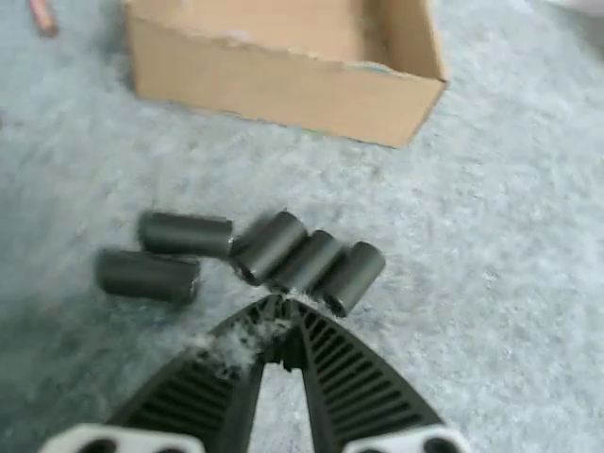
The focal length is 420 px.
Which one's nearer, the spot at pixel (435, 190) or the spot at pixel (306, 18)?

the spot at pixel (435, 190)

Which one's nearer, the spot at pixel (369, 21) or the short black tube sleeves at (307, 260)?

the short black tube sleeves at (307, 260)

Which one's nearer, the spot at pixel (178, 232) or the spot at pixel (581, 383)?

the spot at pixel (178, 232)

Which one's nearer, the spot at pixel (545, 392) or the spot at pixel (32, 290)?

the spot at pixel (32, 290)

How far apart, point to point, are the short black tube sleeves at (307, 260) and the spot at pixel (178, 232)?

approx. 53mm

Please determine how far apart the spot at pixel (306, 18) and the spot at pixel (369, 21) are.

approx. 48mm

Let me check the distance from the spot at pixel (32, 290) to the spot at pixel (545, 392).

approx. 214mm

